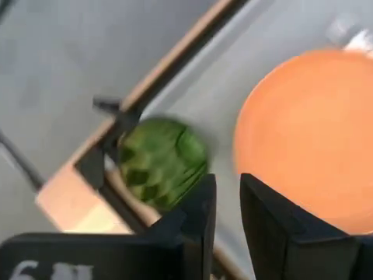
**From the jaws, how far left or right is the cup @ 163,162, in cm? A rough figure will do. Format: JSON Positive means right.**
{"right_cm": -7}

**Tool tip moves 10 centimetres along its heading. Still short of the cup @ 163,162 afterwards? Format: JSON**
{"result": true}

